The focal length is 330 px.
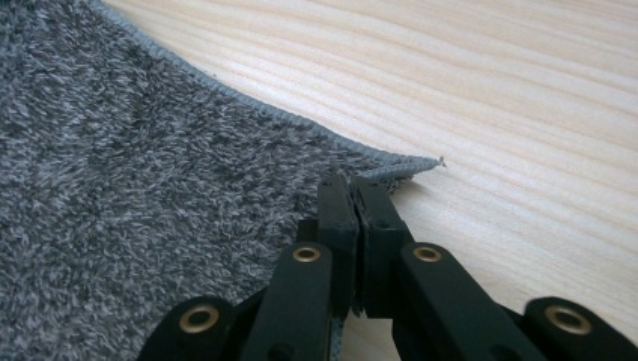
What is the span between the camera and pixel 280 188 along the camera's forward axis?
0.114m

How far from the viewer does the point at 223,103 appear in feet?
0.459

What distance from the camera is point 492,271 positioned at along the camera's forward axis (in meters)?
0.118

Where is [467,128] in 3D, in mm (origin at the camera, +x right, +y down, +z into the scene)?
(64, -22, 140)

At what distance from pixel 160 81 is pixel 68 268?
0.292ft

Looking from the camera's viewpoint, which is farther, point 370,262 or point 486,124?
point 486,124

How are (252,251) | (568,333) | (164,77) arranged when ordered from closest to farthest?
(568,333), (252,251), (164,77)

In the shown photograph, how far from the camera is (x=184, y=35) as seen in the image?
0.175 metres

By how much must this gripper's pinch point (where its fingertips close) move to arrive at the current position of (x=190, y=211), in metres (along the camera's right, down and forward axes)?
(-0.053, 0.004, 0.001)

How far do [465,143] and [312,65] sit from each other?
80 mm

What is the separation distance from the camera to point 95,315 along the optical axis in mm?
95

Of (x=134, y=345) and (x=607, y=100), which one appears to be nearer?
(x=134, y=345)

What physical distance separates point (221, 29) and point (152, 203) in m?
0.106

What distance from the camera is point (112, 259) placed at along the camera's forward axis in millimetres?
104

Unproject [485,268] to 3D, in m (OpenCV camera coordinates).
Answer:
(0.061, 0.032, 0.119)

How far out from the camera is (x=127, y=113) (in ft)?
0.470

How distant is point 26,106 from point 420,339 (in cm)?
19.0

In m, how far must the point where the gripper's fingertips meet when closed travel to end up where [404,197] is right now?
0.026

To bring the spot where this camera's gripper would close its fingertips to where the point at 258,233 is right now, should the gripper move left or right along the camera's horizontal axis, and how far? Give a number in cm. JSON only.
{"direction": "left", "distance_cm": 2.8}

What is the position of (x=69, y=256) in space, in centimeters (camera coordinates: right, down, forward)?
(-8.1, 2.5, 10.6)

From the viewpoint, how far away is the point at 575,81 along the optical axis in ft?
0.474

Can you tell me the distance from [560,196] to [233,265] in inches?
4.89

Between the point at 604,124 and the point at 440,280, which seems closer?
the point at 440,280

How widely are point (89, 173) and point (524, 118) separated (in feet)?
0.590

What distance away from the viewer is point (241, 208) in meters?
0.112

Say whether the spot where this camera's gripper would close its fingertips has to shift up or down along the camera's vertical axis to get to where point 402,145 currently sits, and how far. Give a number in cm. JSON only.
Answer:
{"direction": "up", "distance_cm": 2.2}

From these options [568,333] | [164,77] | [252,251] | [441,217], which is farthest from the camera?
[164,77]
